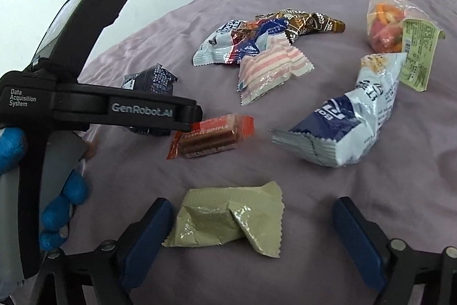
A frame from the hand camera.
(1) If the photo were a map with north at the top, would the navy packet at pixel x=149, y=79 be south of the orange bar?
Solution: no
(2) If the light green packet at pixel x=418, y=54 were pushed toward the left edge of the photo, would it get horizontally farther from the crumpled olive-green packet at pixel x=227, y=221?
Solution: no
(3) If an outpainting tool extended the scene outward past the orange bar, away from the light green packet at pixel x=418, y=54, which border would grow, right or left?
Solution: left
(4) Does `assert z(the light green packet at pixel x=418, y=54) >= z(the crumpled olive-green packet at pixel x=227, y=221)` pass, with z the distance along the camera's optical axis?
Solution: yes
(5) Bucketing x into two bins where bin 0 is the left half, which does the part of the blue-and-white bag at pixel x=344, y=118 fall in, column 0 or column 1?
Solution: column 1
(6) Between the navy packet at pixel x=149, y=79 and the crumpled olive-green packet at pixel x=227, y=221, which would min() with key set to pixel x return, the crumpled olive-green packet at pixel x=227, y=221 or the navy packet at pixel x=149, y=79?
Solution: the navy packet
